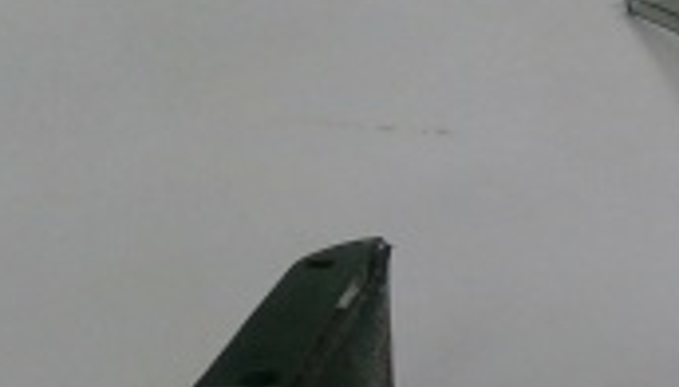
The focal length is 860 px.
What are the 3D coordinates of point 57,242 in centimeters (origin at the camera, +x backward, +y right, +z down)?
(-19.4, -5.7, 1.1)

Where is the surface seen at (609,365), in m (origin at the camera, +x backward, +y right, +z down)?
(-0.169, 0.056, 0.035)

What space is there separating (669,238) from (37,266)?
0.448 ft

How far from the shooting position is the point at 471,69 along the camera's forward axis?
23.3 cm

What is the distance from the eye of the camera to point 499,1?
25.4 cm

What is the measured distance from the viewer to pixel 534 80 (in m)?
0.23

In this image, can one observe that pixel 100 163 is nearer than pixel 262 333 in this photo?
No

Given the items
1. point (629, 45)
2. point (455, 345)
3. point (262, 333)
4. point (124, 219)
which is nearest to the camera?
point (262, 333)

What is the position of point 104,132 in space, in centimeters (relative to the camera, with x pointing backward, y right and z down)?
(-21.7, -5.2, -1.4)

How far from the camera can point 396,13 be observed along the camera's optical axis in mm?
250

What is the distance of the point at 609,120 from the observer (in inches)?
8.64

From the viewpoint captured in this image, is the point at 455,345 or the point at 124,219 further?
the point at 124,219

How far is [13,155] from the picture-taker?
0.21 m

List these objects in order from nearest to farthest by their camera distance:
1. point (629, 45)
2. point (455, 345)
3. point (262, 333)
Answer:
point (262, 333) → point (455, 345) → point (629, 45)

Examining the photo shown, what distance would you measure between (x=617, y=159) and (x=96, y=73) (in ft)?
0.43

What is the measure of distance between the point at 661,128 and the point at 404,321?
9.2 centimetres

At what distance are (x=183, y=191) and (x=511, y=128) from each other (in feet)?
0.26

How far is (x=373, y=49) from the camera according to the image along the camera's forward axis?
23.9 cm

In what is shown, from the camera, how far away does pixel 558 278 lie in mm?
185

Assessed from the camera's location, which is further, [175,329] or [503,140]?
[503,140]

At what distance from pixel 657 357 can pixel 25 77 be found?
16.4cm

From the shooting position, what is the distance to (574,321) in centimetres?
17.7

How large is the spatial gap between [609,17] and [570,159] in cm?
6.4
